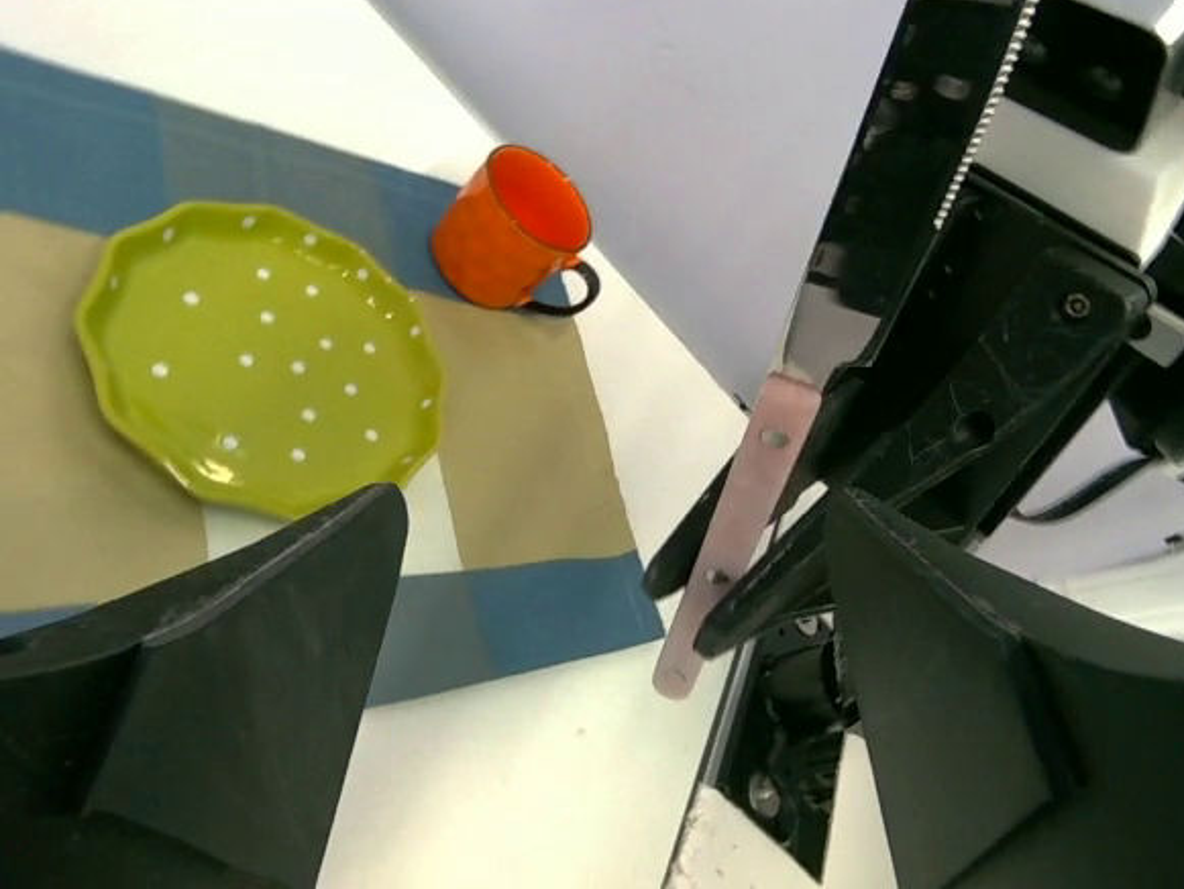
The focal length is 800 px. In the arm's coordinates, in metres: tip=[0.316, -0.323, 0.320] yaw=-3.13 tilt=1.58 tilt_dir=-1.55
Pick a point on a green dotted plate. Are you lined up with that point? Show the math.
Green dotted plate: pixel (255, 349)
Spot straight below the gripper: (151, 799)
Offset right in the picture ≈ -0.033 m, after correcting for the viewing angle (in raw pixels, the point is right of the landing spot)
Offset up in the picture ≈ 0.221 m
Picture right, in the arm's axes = (cos(yaw), sin(yaw)) = (cos(-3.13), sin(-3.13)) = (-1.000, -0.012)
Picture up, in the arm's axes = (-sin(yaw), cos(yaw)) = (0.012, -1.000)
Move = offset right × picture right + offset up × picture up = -0.033 × (-1.000, -0.012) + 0.221 × (0.012, -1.000) = (0.036, -0.221) m
Goal = tip + move = (0.316, -0.323) + (0.036, -0.221) = (0.352, -0.544) m
Length of the move = √(0.036² + (-0.221)²) = 0.224 m
Lined up (within 0.02 m)? 0.224 ≥ 0.02, so no
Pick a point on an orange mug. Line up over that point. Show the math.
Orange mug: pixel (518, 227)
Spot straight below the gripper: (151, 799)
Offset right in the picture ≈ 0.070 m
Offset up in the picture ≈ 0.343 m
Picture right, in the arm's axes = (cos(yaw), sin(yaw)) = (cos(-3.13), sin(-3.13)) = (-1.000, -0.012)
Picture up, in the arm's axes = (-sin(yaw), cos(yaw)) = (0.012, -1.000)
Move = offset right × picture right + offset up × picture up = 0.070 × (-1.000, -0.012) + 0.343 × (0.012, -1.000) = (-0.066, -0.344) m
Goal = tip + move = (0.316, -0.323) + (-0.066, -0.344) = (0.250, -0.667) m
Length of the move = √((-0.066)² + (-0.344)²) = 0.350 m
Lined up before the move (within 0.02 m)? 0.350 ≥ 0.02, so no
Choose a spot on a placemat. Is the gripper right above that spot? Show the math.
Placemat: pixel (536, 592)
Spot straight below the gripper: (151, 799)
Offset right in the picture ≈ 0.172 m
Offset up in the picture ≈ 0.151 m
Picture right, in the arm's axes = (cos(yaw), sin(yaw)) = (cos(-3.13), sin(-3.13)) = (-1.000, -0.012)
Picture up, in the arm's axes = (-sin(yaw), cos(yaw)) = (0.012, -1.000)
Move = offset right × picture right + offset up × picture up = 0.172 × (-1.000, -0.012) + 0.151 × (0.012, -1.000) = (-0.170, -0.153) m
Goal = tip + move = (0.316, -0.323) + (-0.170, -0.153) = (0.146, -0.476) m
Length of the move = √((-0.170)² + (-0.153)²) = 0.229 m
Lined up (within 0.02 m)? 0.229 ≥ 0.02, so no
